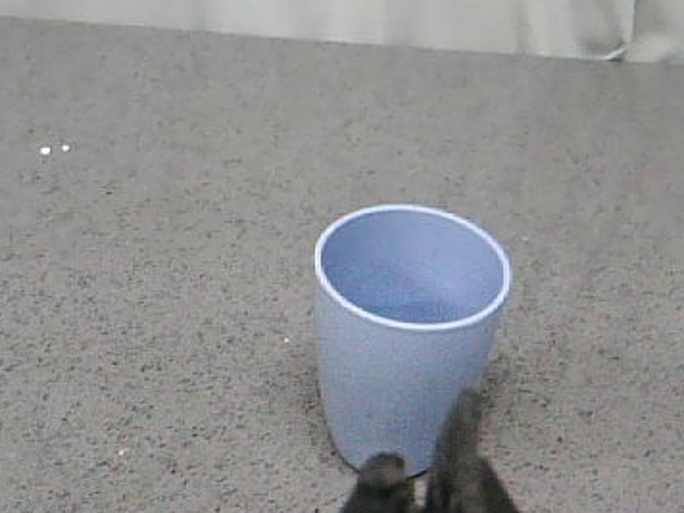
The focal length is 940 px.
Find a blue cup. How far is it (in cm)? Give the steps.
Position in the image: (412, 283)
Opposite edges: (413, 206), (413, 473)
Apparent span = 473 - 206 = 267 px
True span: about 11.5 cm
Distance from the camera = focal length * true span / apparent span = 940 * 11.5 / 267 = 40.5 cm
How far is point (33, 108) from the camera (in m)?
0.616
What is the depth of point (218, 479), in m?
0.410
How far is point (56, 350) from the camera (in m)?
0.456
